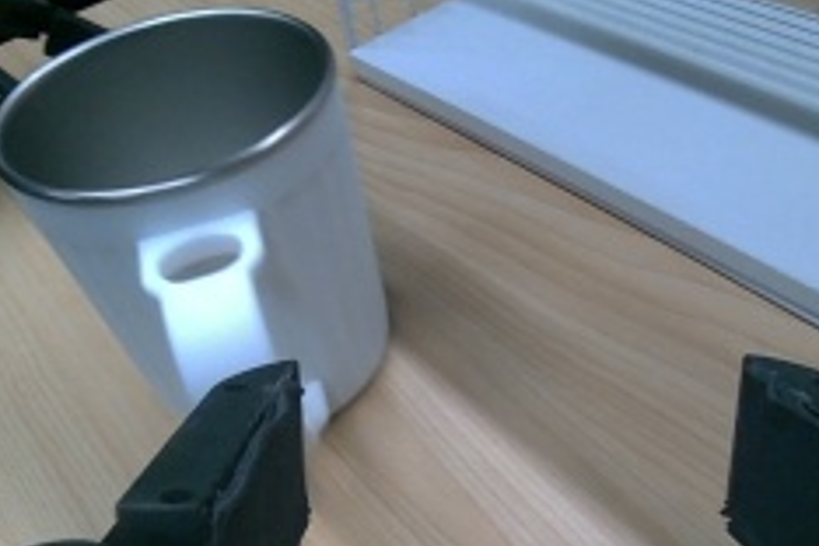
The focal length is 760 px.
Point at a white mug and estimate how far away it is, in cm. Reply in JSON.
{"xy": [225, 117], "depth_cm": 21.8}
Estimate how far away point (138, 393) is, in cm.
25.8
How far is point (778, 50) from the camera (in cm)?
32.5
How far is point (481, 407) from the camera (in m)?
0.240
